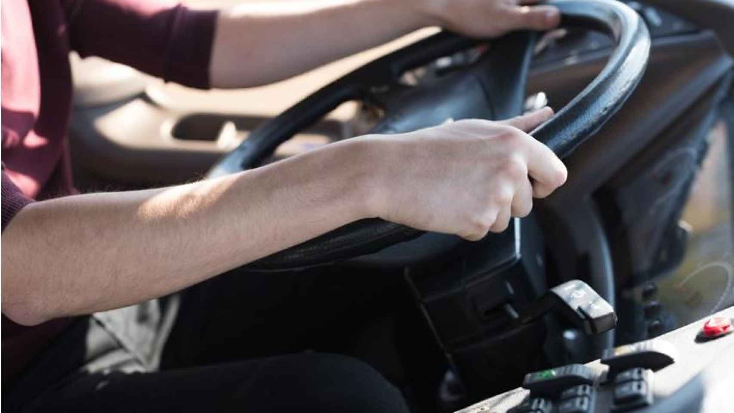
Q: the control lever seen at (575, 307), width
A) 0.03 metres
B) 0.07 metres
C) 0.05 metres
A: C) 0.05 metres
